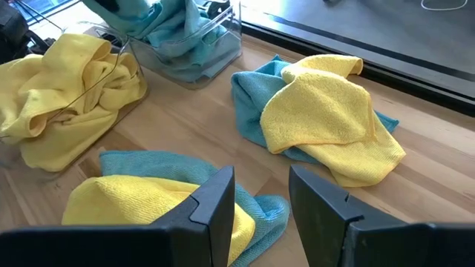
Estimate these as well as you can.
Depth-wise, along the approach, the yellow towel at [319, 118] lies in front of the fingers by 0.193 m.
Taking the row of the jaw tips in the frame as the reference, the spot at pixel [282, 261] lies below it.
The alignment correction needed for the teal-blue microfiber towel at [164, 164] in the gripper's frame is 0.115 m to the left and 0.096 m down.
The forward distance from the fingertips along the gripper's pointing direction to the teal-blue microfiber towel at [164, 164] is 0.191 m.
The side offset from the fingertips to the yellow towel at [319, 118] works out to 0.086 m to the right.
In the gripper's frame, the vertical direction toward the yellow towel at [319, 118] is down.
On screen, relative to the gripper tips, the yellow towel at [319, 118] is higher.
